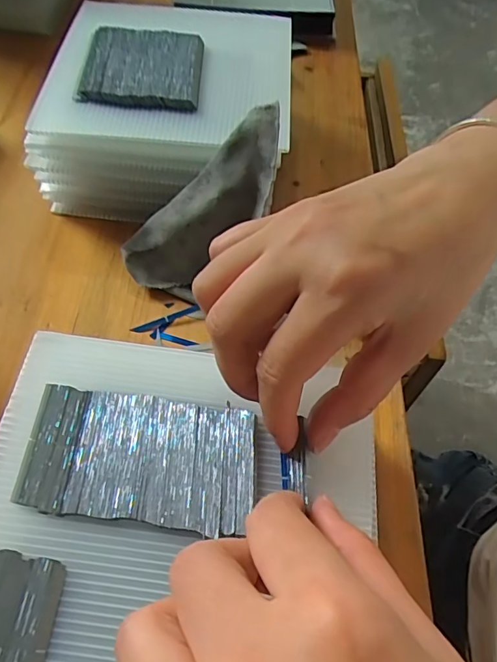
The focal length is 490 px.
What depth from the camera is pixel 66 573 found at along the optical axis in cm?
18.0

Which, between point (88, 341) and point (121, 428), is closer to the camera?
point (121, 428)

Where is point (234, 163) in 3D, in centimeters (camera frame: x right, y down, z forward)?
(-0.8, -9.9, 29.1)

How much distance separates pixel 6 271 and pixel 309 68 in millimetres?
340

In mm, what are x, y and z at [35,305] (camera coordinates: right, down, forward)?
(-137, -16, 314)

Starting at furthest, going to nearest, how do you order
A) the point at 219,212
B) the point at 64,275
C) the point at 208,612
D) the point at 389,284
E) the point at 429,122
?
the point at 429,122 → the point at 64,275 → the point at 219,212 → the point at 389,284 → the point at 208,612

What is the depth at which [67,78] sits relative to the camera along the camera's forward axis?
0.321m

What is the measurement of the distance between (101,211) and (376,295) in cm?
25.2

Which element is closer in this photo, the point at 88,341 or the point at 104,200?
the point at 88,341

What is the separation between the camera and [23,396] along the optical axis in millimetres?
218

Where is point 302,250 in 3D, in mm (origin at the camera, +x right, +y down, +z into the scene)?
(18, -27, 167)

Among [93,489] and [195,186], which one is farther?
[195,186]

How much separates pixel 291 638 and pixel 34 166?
0.316 m

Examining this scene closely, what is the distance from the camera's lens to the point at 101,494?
192 millimetres

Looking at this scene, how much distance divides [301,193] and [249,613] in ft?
1.081

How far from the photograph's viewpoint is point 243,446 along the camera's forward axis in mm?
206

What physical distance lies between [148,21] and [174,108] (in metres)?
0.103

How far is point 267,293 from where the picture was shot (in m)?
0.172

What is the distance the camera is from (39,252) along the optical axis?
33.7cm

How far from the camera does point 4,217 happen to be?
0.353m

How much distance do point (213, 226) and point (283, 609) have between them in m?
0.233

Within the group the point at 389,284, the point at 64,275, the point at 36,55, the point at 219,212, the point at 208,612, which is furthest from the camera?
the point at 36,55

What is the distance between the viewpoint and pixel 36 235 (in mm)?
344
